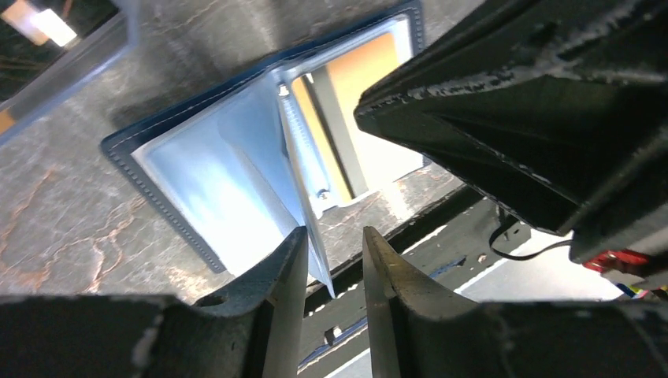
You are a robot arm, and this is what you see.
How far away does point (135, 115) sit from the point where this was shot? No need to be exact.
Around 15cm.

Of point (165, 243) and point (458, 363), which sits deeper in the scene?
Point (165, 243).

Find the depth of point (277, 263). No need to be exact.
Around 10cm.

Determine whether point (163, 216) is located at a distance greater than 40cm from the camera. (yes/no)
No.

